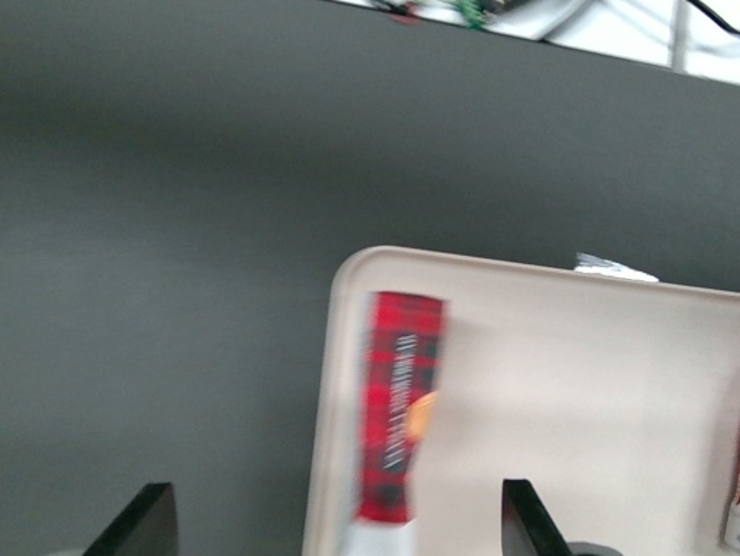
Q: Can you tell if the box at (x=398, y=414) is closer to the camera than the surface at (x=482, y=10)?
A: yes
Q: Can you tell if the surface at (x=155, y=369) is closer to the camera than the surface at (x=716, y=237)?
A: yes
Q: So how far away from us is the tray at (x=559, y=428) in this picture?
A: 0.404 meters
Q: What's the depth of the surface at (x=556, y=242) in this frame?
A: 0.416 meters
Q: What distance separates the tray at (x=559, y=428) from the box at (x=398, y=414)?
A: 0.179 meters
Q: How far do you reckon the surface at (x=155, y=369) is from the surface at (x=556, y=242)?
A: 0.300 meters
